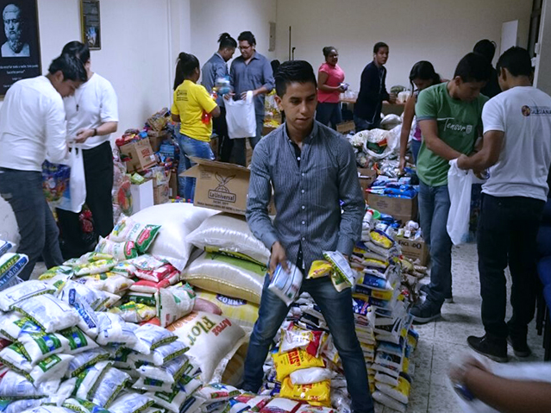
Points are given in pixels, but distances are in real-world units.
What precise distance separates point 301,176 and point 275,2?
8842 mm

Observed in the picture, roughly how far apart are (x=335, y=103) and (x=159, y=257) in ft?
16.2

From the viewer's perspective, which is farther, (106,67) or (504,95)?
(106,67)

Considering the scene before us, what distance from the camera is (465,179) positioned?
10.3ft

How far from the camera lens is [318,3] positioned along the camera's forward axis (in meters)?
10.2

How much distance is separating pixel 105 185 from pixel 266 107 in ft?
11.5

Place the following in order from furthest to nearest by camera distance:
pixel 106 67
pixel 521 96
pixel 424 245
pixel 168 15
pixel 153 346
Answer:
pixel 168 15
pixel 106 67
pixel 424 245
pixel 521 96
pixel 153 346

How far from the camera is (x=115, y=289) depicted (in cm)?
268

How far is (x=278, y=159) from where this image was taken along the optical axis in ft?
7.75

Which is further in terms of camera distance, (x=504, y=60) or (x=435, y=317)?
(x=435, y=317)

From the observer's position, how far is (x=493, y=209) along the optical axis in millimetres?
2925

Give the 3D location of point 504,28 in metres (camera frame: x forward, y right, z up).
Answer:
(8.55, 3.36, 2.62)

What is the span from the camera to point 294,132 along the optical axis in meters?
2.36

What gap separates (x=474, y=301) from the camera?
12.5 feet

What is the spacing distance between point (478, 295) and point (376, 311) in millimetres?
1472

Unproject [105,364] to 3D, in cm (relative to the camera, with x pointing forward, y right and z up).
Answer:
(194, -59, -55)

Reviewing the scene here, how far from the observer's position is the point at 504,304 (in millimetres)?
3044

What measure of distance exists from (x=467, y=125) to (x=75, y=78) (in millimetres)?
2273

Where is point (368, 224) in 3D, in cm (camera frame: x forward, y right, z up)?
(290, 47, -9)

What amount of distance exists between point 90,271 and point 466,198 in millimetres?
2017

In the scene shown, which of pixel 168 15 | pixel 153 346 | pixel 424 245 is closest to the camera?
pixel 153 346

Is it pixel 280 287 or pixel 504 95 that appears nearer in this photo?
pixel 280 287

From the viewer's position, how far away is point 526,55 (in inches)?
113
